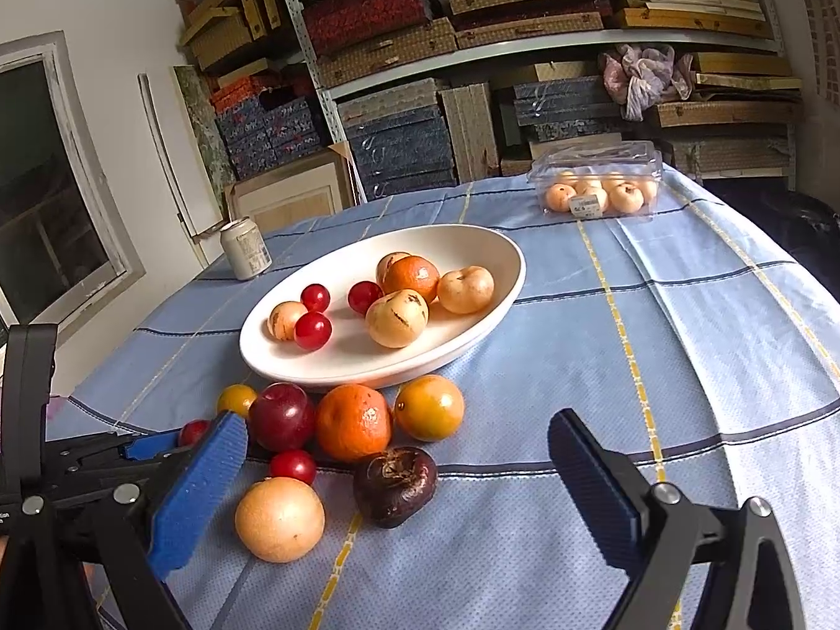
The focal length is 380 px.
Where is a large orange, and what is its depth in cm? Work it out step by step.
Pixel: (352, 414)
Edges: (353, 383), (353, 461)
Apparent span = 461 - 383 = 78 px
Actual span: about 4.4 cm
Distance = focal length * actual span / apparent span = 380 * 4.4 / 78 = 21.4 cm
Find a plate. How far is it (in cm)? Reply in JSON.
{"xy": [352, 358], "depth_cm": 29.5}
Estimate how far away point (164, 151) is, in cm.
132.8
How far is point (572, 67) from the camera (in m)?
1.080
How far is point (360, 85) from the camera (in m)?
1.265
